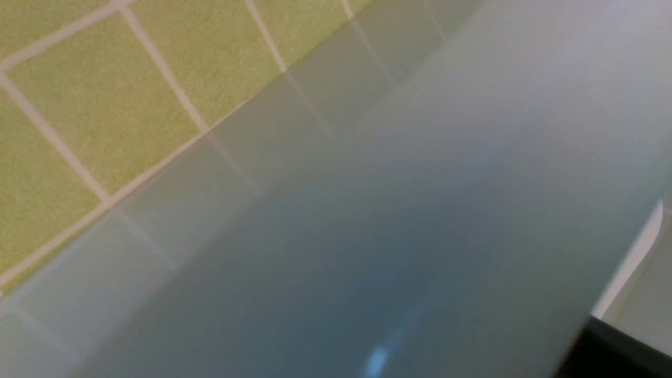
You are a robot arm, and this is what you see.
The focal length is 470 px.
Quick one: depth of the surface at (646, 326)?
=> Estimated at 370 millimeters.
